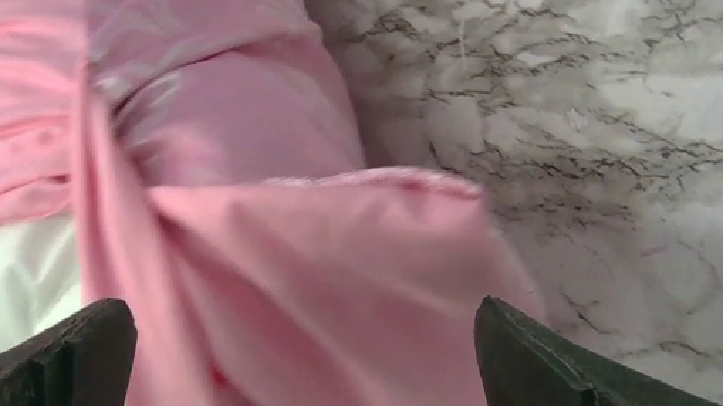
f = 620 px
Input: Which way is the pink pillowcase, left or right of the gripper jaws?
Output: left
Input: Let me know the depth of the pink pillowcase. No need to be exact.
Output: 21 cm
